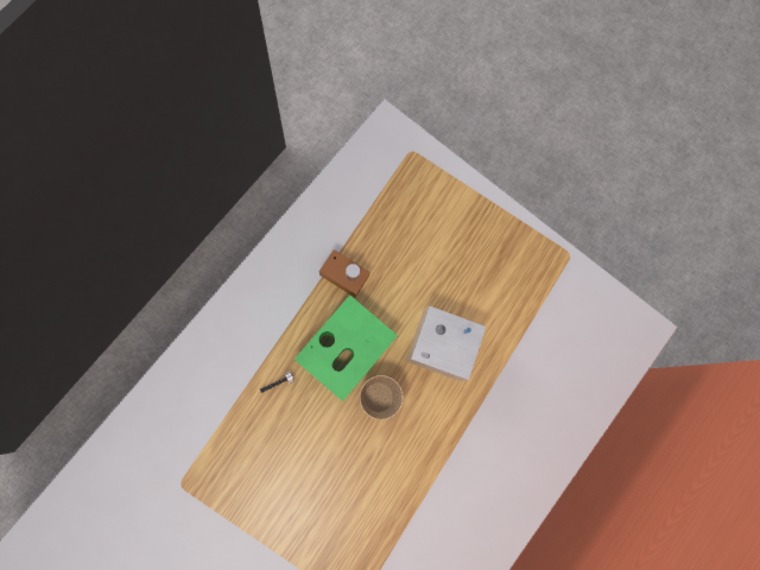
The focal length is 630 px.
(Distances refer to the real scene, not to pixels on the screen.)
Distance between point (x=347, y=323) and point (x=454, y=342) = 162 millimeters
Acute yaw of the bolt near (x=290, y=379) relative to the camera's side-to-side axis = 25°
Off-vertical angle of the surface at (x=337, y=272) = 89°
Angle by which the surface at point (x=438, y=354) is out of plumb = 90°
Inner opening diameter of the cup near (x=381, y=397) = 61 millimeters
